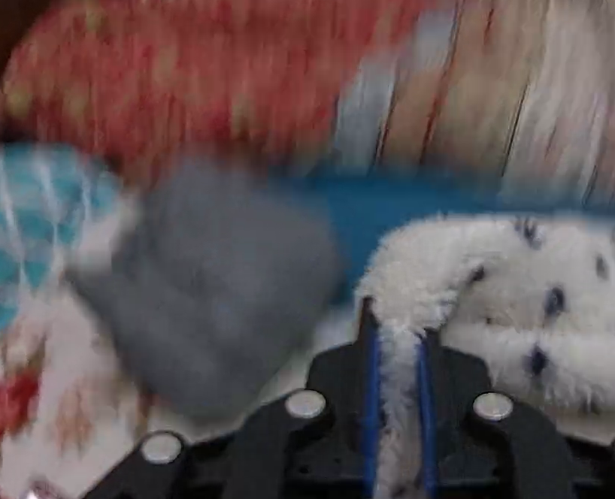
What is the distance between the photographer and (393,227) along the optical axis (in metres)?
0.62

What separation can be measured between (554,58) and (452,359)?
852 mm

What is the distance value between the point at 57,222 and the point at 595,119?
2.866 ft

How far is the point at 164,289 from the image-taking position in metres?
0.45

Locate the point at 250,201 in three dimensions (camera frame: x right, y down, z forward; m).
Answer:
(-0.062, -0.051, 0.503)

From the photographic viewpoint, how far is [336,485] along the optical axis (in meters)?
0.07

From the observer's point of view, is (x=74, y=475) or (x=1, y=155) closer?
(x=74, y=475)

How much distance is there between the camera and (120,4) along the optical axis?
0.87 m

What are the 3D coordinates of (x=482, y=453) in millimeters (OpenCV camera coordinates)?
(28, 36, 70)

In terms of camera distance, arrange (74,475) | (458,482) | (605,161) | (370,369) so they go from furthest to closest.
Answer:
(605,161) → (74,475) → (370,369) → (458,482)

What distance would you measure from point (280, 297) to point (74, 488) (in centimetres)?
31.3

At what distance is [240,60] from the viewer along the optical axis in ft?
2.56

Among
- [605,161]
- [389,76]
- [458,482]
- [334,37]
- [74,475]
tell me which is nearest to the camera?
[458,482]

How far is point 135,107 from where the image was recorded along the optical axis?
0.74 metres

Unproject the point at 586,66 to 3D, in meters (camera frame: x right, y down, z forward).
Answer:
(0.506, -0.338, 0.696)

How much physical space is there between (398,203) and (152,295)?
1.204ft

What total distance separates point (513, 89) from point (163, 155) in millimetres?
574

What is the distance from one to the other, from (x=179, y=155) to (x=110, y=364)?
0.36 meters

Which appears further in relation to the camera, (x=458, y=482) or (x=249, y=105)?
(x=249, y=105)

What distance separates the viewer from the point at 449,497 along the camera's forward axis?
2.64 inches

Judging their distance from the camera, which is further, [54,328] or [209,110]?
[209,110]

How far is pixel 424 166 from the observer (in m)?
0.69

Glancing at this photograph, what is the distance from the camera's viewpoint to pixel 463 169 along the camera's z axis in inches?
26.00
